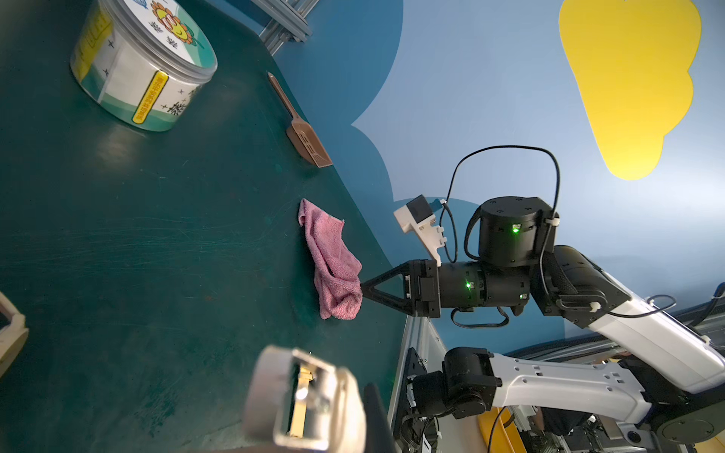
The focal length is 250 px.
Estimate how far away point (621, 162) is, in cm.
50.8
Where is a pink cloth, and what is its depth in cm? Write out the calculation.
Pixel: (338, 266)
Edge pixels: (322, 210), (347, 319)
Size in pixels = sqrt((347 - 322)^2 + (319 - 210)^2) = 112 px
True size ≈ 16.8 cm
Distance = focal length * true size / size in pixels = 250 * 16.8 / 112 = 37.5 cm
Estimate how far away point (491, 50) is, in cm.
50.3
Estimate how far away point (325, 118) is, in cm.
63.4
